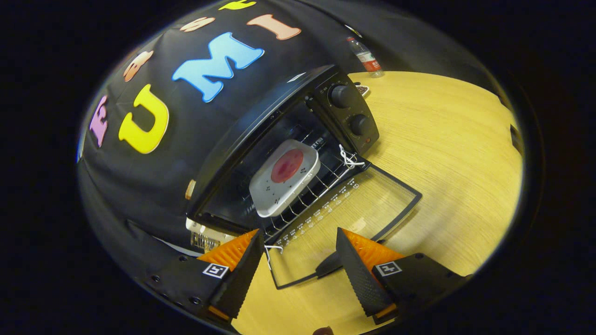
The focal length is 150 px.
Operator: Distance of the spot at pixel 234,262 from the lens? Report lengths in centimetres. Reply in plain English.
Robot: That's 7.6cm.
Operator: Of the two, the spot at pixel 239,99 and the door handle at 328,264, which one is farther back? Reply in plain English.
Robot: The spot at pixel 239,99 is further away.
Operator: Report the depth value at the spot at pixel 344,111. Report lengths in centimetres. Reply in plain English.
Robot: Approximately 19.8cm.
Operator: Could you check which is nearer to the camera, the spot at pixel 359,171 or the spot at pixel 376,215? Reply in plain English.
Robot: the spot at pixel 376,215
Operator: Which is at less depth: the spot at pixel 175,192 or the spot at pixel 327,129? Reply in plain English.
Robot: The spot at pixel 327,129 is nearer.
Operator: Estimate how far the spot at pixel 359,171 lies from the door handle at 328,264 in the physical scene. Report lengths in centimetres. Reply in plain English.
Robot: Approximately 16.9cm.
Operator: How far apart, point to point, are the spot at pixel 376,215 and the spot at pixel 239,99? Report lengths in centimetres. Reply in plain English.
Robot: Estimated: 63.1cm.
